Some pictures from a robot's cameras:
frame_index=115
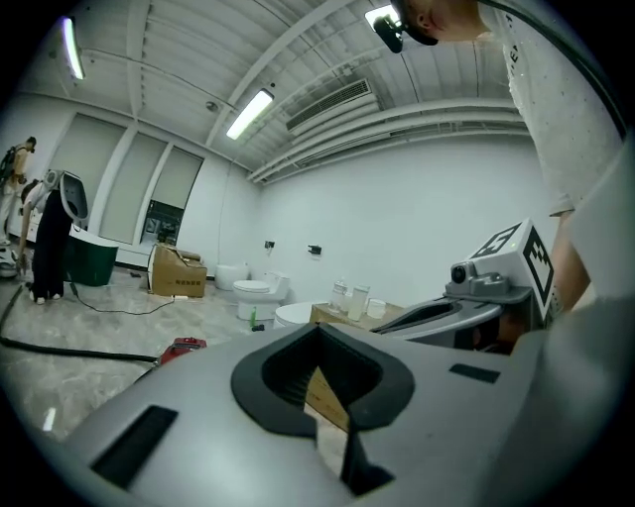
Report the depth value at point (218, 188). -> approximately 9.4 ft
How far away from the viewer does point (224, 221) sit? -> approximately 9.9 ft
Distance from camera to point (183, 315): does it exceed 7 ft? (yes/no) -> no
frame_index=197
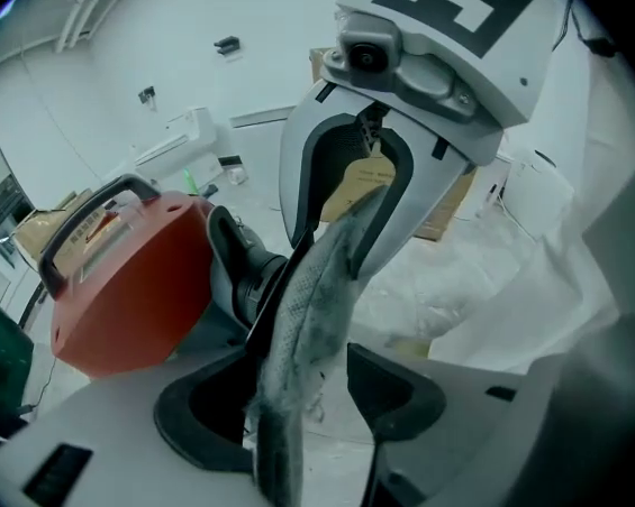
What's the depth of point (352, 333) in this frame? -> approximately 1.5 ft
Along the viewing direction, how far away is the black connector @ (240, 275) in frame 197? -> approximately 0.4 ft
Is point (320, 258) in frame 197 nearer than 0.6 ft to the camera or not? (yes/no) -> yes
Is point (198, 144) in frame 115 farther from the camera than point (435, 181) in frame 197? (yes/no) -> yes
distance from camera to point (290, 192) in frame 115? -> approximately 8.8 ft
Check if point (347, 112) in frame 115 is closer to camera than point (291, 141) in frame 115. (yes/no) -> yes
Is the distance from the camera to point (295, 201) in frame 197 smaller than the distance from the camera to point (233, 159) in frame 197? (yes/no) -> yes
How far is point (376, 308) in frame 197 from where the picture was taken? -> approximately 1.7 ft
